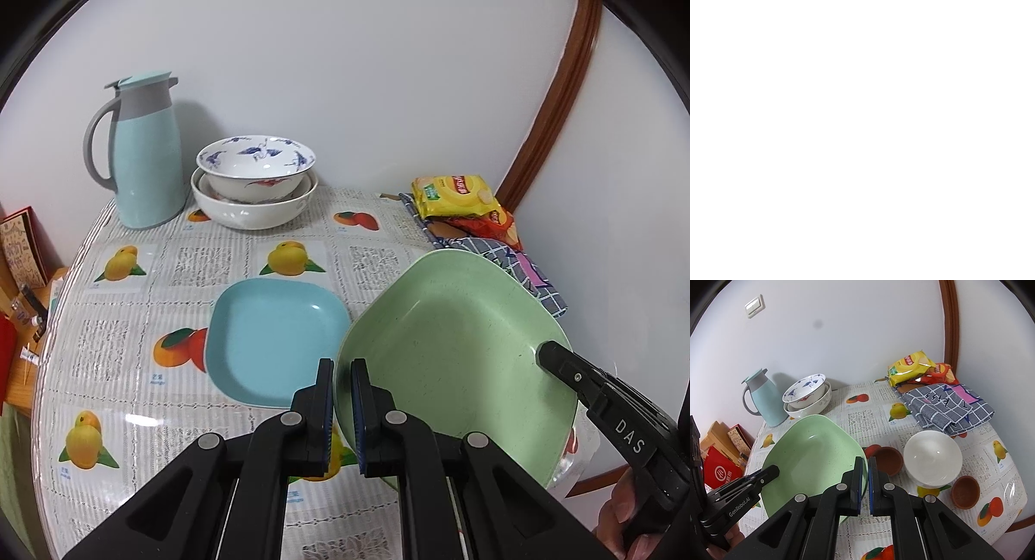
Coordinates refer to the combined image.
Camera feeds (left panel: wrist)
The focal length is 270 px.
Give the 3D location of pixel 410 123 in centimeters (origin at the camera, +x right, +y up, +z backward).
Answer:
(14.5, 36.6, -44.9)

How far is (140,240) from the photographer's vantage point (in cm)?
30.7

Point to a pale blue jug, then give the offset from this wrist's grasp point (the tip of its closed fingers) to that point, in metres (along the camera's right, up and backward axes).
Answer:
[143, 159], offset (-0.268, 0.226, -0.116)

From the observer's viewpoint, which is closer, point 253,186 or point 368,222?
point 253,186

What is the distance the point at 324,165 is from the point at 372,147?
0.355 ft

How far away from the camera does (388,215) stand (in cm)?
50.0

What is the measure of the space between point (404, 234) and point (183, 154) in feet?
1.460

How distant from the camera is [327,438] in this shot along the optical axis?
72 millimetres

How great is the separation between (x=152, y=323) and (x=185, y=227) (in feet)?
0.563

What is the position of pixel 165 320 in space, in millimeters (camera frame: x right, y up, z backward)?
(-196, -24, -252)

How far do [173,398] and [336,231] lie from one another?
0.329 metres

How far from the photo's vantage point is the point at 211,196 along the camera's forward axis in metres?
0.323

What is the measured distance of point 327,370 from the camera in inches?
4.17

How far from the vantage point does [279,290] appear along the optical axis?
290mm

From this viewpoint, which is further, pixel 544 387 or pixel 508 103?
pixel 508 103

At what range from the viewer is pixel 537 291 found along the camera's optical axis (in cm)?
43.2

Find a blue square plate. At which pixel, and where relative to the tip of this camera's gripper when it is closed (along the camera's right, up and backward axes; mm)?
[276, 336], offset (-68, -4, -141)

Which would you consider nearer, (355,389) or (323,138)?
(355,389)

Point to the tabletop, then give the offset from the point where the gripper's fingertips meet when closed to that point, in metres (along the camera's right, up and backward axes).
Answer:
[128, 344], offset (-0.232, -0.014, -0.089)

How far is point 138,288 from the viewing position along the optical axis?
0.857ft

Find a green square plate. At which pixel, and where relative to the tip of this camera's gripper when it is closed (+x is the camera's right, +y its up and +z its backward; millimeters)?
[456, 352], offset (73, 2, -22)
